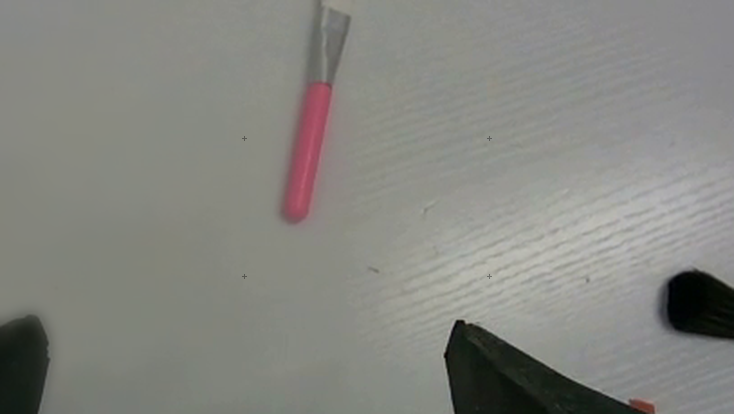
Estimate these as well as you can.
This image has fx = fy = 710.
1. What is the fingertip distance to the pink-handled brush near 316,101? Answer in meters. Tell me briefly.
Approximately 0.172m.
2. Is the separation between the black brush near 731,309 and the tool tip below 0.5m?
Yes
